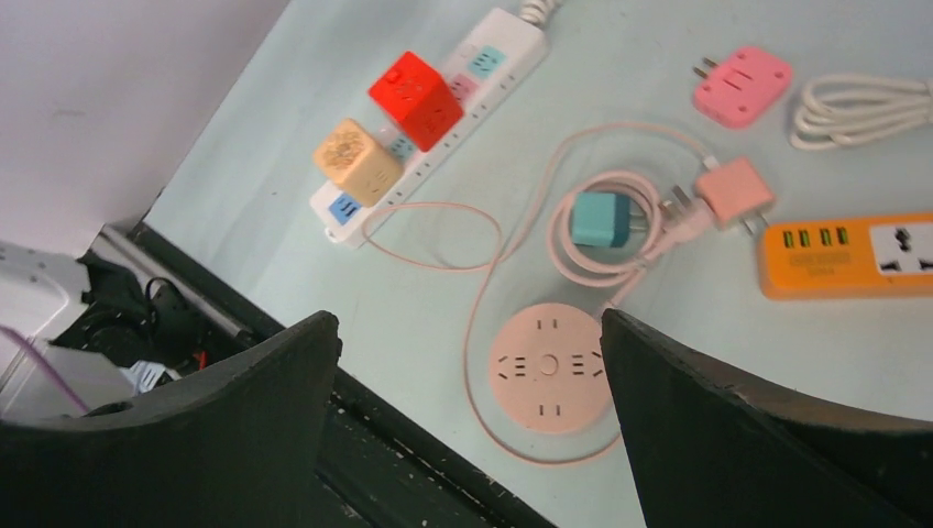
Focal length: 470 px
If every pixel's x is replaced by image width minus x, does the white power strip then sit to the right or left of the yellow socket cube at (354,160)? left
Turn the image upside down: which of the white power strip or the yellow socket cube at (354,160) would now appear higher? the yellow socket cube
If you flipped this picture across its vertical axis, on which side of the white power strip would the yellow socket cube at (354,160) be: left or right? right
